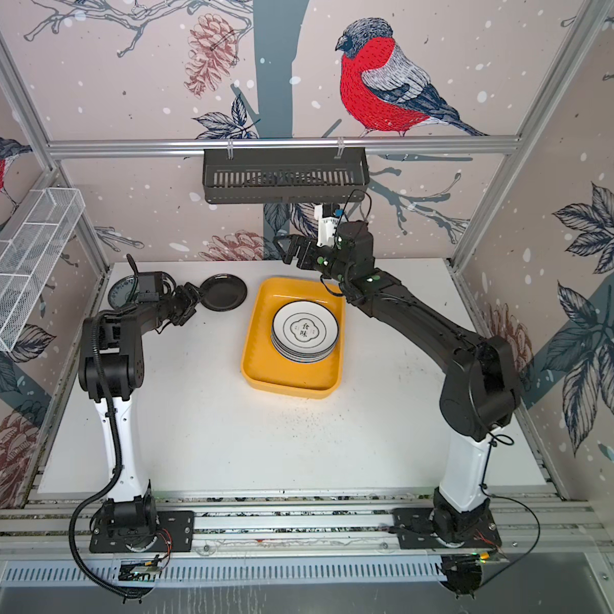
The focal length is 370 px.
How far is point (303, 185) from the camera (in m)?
1.06
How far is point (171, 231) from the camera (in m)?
1.18
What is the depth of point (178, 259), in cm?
125.5
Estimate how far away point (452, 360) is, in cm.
50.6
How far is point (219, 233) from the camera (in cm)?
118.7
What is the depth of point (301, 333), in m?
1.00
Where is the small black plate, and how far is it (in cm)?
(221, 292), 113.4 cm
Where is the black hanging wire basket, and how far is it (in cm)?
(232, 175), 95.2 cm
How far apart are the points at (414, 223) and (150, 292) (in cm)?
82.0
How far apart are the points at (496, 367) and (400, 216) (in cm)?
72.4
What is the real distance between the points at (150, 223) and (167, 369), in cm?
46.3
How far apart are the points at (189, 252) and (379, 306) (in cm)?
76.5
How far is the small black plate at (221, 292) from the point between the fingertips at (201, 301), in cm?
7.3
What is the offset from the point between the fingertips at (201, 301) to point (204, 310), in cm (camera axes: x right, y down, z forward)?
1.0, 2.7, 0.3
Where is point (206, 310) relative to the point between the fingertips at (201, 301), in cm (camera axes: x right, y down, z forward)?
1.6, 2.6, 0.3
